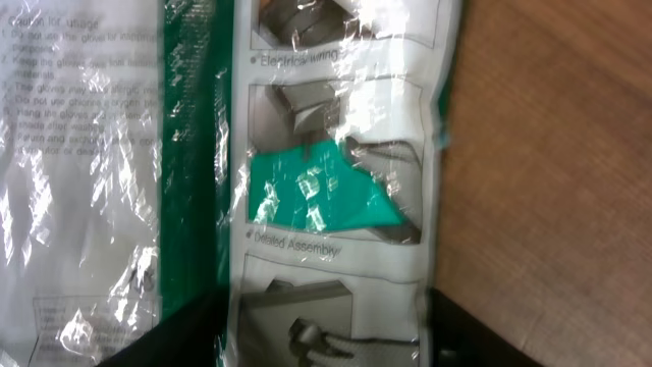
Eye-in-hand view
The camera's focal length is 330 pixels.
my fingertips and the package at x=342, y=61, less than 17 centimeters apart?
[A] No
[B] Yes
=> B
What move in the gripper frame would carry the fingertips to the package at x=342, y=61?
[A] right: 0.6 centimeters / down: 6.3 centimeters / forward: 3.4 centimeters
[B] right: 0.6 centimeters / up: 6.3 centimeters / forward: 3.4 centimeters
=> B
